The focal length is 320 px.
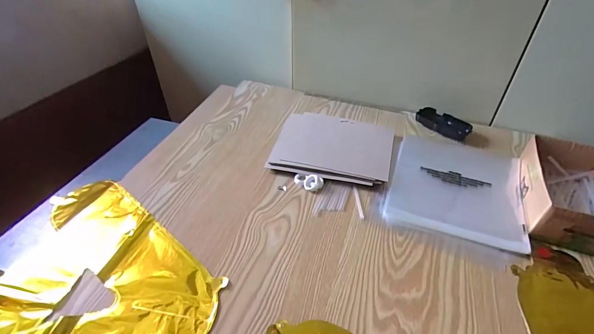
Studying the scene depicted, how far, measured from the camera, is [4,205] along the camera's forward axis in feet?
3.10

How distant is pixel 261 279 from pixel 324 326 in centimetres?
10.2

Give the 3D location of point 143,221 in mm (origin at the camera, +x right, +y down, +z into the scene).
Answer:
(-237, 85, 502)

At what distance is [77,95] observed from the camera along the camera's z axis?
1057mm

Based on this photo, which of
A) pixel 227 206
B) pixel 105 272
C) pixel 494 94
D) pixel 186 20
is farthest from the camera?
pixel 186 20

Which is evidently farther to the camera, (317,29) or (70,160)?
(70,160)

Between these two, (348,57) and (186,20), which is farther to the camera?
(186,20)

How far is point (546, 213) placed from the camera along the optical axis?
0.45 metres

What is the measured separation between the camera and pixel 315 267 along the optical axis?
444 millimetres

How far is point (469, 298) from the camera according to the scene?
1.350 ft

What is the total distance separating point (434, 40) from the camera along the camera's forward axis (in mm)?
709

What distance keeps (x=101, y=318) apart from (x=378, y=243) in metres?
0.37

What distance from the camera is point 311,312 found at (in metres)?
0.40

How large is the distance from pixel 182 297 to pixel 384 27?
2.154 ft

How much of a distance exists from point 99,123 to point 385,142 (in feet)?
3.35

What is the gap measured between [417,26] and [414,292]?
56.1cm

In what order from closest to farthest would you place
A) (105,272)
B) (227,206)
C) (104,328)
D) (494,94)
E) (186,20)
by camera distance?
1. (104,328)
2. (105,272)
3. (227,206)
4. (494,94)
5. (186,20)

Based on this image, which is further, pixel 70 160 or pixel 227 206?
pixel 70 160

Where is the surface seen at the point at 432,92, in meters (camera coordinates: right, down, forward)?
(0.310, -0.169, 0.740)

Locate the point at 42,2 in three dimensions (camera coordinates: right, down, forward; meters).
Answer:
(-0.720, -0.466, 0.917)

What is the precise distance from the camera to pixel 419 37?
0.71 meters

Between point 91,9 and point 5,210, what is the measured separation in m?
0.68

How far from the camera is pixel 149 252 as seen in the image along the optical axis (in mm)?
461
